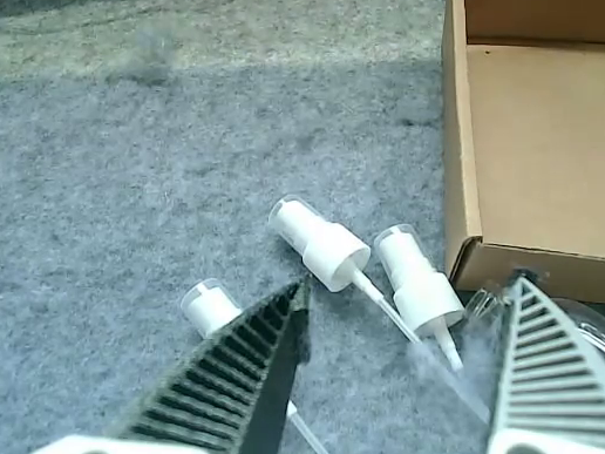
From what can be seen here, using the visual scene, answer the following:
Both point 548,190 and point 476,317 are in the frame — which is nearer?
point 476,317

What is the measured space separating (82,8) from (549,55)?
0.859ft

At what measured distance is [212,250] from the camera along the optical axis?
22.9 centimetres

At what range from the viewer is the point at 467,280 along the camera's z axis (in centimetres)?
20.1

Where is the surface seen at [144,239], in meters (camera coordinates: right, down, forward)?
(-0.068, 0.006, 0.233)

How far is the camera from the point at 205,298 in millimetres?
198

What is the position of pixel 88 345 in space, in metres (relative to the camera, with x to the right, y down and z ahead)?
(-0.083, 0.046, 0.212)

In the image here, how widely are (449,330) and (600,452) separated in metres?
0.135

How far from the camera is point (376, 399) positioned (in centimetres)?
19.4

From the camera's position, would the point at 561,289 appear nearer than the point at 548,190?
Yes

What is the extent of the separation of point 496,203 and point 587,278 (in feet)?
0.179

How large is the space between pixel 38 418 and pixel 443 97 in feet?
0.715

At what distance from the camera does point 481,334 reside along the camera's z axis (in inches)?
7.90

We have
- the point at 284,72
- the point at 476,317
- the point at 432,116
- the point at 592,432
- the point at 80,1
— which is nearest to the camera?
the point at 592,432

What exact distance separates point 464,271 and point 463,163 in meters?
0.040

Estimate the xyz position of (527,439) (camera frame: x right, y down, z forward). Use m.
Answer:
(0.031, 0.029, 0.073)

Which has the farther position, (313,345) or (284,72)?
(284,72)

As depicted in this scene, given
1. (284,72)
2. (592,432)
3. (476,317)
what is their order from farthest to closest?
(284,72)
(476,317)
(592,432)

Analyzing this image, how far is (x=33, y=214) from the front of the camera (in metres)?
0.244

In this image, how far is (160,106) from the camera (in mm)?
271

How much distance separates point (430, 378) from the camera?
0.196m

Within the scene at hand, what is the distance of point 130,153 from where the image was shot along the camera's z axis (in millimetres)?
258

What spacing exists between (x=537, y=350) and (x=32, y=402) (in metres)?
0.183
